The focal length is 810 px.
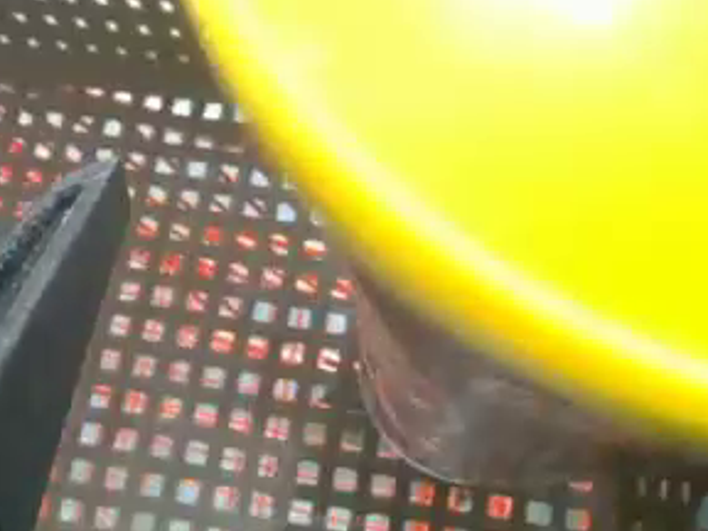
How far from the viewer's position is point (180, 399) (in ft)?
0.817

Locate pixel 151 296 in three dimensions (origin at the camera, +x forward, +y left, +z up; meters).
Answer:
(0.260, 0.065, -0.010)

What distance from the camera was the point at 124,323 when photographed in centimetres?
25.8

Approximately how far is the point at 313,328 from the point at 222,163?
0.066 metres

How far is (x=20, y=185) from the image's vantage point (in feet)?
0.896

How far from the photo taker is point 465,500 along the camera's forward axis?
0.232 meters

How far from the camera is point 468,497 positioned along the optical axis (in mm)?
231

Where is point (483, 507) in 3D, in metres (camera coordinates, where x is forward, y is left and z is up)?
(0.232, -0.037, -0.070)

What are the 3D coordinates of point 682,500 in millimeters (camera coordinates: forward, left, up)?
(204, -84, -60)

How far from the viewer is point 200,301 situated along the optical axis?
25.9cm

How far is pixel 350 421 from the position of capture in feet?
0.793

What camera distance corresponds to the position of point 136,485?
0.793 feet

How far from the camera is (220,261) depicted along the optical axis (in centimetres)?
26.1
